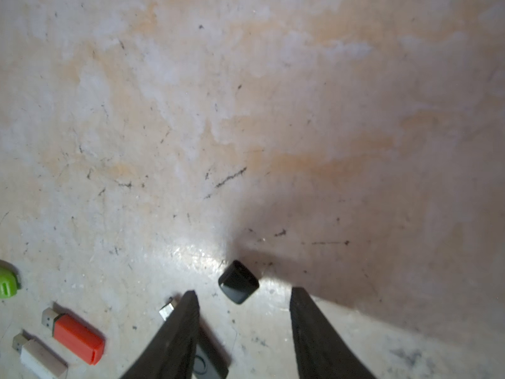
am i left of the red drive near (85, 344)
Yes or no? No
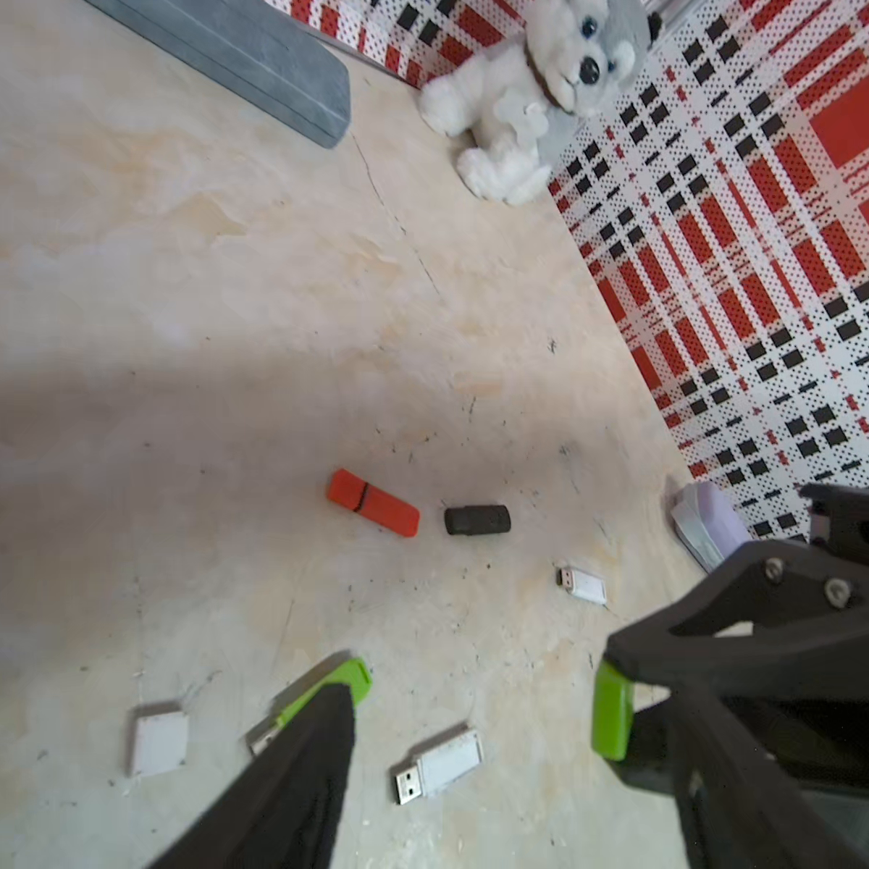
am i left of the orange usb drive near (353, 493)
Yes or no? No
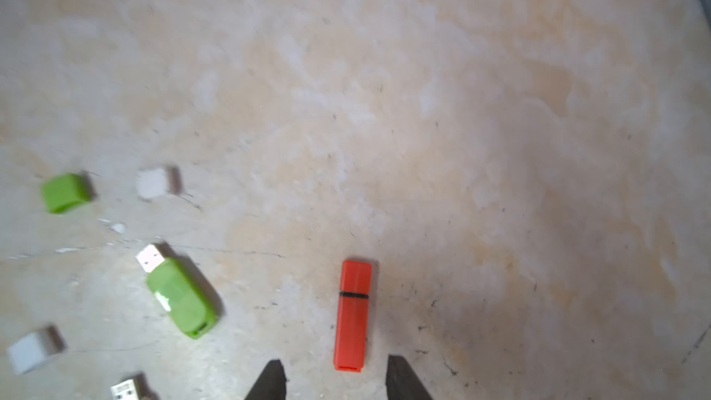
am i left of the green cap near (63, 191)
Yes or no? No
